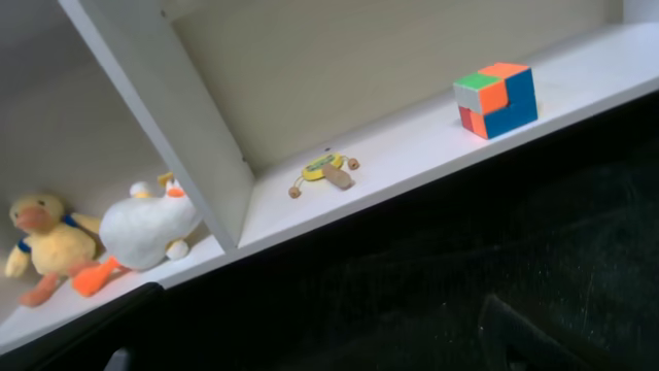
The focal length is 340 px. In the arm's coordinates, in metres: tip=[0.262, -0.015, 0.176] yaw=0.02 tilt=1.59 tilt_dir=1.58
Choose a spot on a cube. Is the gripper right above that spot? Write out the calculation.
Cube: at (497, 98)
Going straight down, the gripper lands: below the image
Offset right in the image ≈ 0.138 m
Offset up in the image ≈ 0.226 m
Image right, in the arm's axes = (cos(yaw), sin(yaw)) = (cos(0.02), sin(0.02)) = (1.000, 0.020)
Image up, in the arm's axes = (-sin(yaw), cos(yaw)) = (-0.020, 1.000)
Move = offset right × image right + offset up × image up = 0.138 × (1.000, 0.020) + 0.226 × (-0.020, 1.000) = (0.133, 0.229) m
New position = tip + move = (0.262, -0.015) + (0.133, 0.229) = (0.395, 0.214) m
Distance to move = √(0.133² + 0.229²) = 0.265 m
Lined up (within 0.02 m)? 0.265 ≥ 0.02, so no
